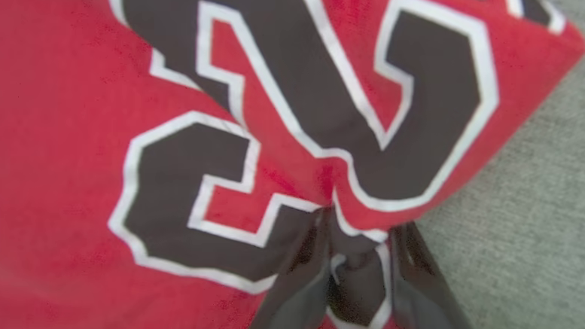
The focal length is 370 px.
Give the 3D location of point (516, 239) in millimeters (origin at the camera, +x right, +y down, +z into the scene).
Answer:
(54, 18, 82)

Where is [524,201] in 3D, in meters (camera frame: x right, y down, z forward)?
(0.055, 0.009, 0.080)

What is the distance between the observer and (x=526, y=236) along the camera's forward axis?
8.1cm

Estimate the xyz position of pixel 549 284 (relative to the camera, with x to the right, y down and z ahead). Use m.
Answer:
(0.062, 0.029, 0.080)

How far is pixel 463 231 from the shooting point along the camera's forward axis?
86 millimetres

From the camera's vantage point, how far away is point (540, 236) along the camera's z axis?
3.13 inches

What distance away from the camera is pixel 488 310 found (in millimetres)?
86

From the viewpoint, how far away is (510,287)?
0.273ft

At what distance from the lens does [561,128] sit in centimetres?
7.6

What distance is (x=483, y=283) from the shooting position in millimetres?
86

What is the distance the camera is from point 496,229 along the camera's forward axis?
8.3cm

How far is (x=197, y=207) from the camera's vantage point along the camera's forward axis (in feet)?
0.34
